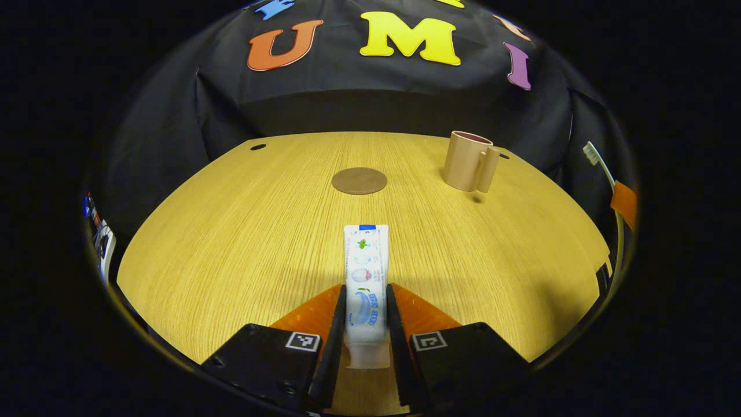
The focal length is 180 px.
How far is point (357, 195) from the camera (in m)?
0.264
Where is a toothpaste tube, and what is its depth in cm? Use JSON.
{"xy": [366, 278], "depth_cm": 12.6}
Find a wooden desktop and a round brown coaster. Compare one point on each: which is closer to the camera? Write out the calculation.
Wooden desktop: at (243, 231), depth ≈ 19.3 cm
Round brown coaster: at (359, 180), depth ≈ 29.5 cm
Depths: 19.3 < 29.5
Closer: wooden desktop
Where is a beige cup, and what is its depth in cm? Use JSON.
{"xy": [468, 168], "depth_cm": 25.6}
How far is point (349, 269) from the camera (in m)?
0.130
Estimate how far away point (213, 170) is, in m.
0.351
